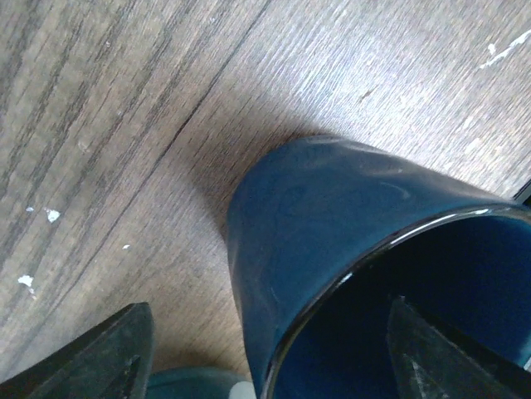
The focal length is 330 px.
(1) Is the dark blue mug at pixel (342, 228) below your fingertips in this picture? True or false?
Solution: False.
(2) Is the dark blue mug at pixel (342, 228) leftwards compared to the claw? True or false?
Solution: False.
